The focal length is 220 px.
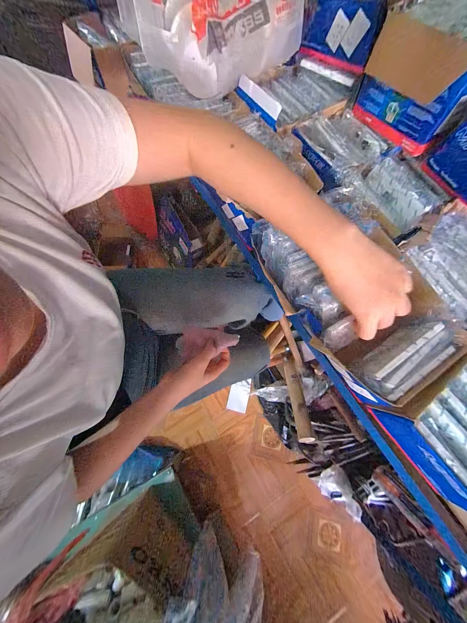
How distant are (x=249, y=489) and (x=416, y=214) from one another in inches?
42.06

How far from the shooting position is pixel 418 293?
33.0 centimetres

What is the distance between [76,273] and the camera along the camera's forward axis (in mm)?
236

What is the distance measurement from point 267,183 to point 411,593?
1142 millimetres

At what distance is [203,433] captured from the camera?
3.181 feet

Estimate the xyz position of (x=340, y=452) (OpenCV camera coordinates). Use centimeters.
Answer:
(32.9, 43.5, 70.5)

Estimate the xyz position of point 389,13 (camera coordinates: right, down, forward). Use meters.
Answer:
(0.223, -0.429, 0.298)

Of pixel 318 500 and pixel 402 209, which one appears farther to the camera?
pixel 318 500

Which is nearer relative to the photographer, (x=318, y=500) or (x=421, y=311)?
(x=421, y=311)

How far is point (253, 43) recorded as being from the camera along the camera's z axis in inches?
13.49

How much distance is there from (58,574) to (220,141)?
3.128 feet

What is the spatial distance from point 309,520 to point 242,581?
0.329m

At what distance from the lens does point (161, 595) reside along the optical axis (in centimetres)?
50.7

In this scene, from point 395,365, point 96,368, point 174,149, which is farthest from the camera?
point 395,365

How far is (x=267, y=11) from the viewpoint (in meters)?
0.326

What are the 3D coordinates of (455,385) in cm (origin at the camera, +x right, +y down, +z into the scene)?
(28.1, 9.3, 29.0)

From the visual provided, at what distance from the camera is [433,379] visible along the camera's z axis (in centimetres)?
28.9

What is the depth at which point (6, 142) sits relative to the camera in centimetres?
14.8

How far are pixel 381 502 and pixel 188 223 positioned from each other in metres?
1.040

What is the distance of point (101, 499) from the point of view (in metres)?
0.810

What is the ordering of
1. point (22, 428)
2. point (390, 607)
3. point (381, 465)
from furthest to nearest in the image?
1. point (390, 607)
2. point (381, 465)
3. point (22, 428)

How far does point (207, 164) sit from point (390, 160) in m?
0.338

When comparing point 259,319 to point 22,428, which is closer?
point 22,428
